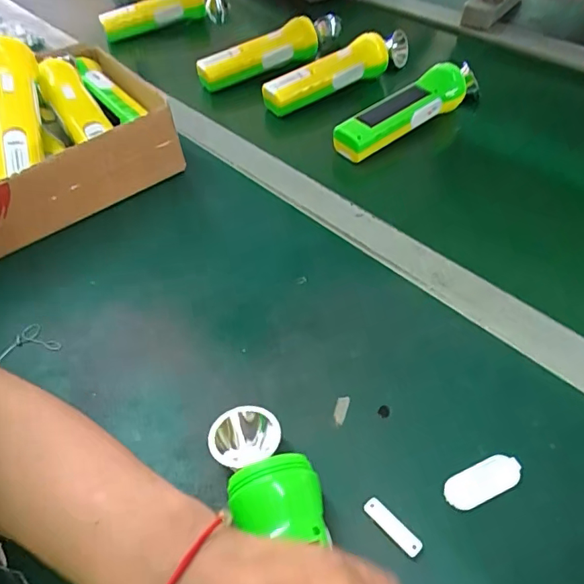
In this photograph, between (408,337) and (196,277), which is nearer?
(408,337)

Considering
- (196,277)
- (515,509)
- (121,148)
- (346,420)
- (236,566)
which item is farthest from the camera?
(121,148)

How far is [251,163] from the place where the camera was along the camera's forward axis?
56.7 centimetres

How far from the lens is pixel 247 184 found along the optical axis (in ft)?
1.706

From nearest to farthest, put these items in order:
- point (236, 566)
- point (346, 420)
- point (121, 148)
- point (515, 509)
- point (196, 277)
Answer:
point (236, 566), point (515, 509), point (346, 420), point (196, 277), point (121, 148)

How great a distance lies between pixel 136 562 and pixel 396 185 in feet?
1.664

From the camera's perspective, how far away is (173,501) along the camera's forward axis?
217 millimetres

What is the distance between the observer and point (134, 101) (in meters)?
0.571

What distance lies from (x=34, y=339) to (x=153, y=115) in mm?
237

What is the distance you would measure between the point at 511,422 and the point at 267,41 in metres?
0.629

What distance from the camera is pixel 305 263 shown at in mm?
442

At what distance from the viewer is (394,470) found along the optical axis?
31.7 centimetres

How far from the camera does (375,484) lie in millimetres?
311

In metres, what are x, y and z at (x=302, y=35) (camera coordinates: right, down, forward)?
(0.016, -0.381, 0.738)

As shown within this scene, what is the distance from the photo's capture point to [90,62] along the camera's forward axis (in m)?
0.642

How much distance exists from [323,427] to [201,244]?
20.6cm

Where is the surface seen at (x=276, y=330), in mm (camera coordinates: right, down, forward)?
(-12, 31, 391)

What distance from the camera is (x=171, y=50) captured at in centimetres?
94.5

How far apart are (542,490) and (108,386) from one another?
301 millimetres

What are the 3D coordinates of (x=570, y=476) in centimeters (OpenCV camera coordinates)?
(17.4, 11.5, 31.3)

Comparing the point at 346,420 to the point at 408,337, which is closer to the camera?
the point at 346,420

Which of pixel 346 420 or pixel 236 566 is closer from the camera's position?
pixel 236 566
